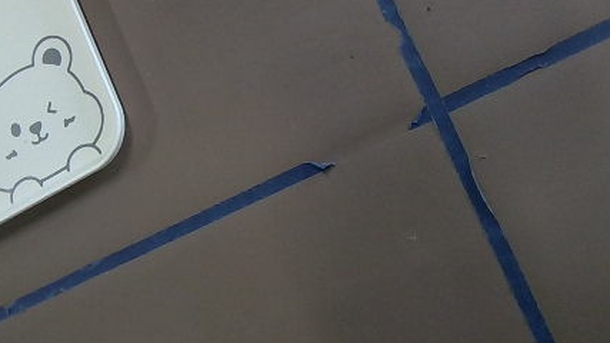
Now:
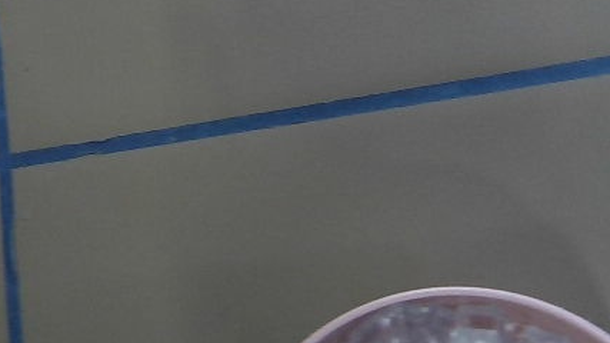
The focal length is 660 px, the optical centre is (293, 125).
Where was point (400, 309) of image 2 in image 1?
out of view
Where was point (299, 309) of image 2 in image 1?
out of view
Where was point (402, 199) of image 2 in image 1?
out of view
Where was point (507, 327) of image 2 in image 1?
out of view
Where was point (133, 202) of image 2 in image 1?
[603, 102]
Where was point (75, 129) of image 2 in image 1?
[506, 50]
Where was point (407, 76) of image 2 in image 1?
out of view
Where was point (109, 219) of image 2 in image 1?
[581, 128]
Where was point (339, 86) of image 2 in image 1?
out of view
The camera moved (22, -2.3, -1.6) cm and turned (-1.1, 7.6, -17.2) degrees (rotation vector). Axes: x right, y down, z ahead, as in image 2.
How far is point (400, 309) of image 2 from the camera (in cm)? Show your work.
Same point in image 1: out of view, so can't triangulate
Depth ≈ 30.9 cm
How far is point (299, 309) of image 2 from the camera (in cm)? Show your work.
Same point in image 1: out of view, so can't triangulate
Depth ≈ 38.4 cm
